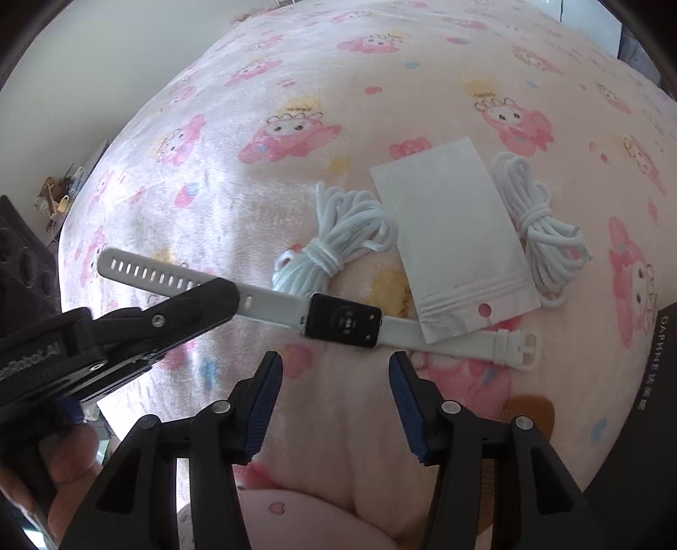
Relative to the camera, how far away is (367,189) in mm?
159

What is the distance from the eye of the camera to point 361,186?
16.1cm

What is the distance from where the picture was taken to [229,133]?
8.56 inches

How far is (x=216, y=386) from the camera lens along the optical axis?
5.87 inches

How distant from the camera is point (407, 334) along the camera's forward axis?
0.131 meters

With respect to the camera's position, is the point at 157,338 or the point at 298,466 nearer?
the point at 157,338

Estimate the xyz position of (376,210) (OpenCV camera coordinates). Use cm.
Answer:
(2.5, -4.7, 14.9)

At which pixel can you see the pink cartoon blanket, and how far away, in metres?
(296, 85), 0.221 metres

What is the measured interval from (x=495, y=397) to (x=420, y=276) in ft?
0.257

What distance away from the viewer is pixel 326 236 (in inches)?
5.98

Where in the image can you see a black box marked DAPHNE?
[660,381]

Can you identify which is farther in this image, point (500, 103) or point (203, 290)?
point (500, 103)

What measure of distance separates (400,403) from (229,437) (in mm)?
64

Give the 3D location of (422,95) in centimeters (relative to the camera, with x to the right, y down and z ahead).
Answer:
(7.9, -17.4, 17.7)

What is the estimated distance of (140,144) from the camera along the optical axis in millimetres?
279

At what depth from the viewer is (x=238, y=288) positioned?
11.3 cm

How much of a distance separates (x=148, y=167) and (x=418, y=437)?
379mm

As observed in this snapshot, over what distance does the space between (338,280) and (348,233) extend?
0.029 m

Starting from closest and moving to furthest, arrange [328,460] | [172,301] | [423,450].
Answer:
[423,450], [172,301], [328,460]

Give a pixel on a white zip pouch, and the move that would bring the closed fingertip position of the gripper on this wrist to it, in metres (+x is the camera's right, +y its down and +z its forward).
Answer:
(453, 237), offset (0.067, -0.066, 0.007)

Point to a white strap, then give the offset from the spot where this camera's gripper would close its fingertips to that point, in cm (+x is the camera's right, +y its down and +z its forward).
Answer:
(169,275), offset (-8.0, -4.3, -2.3)
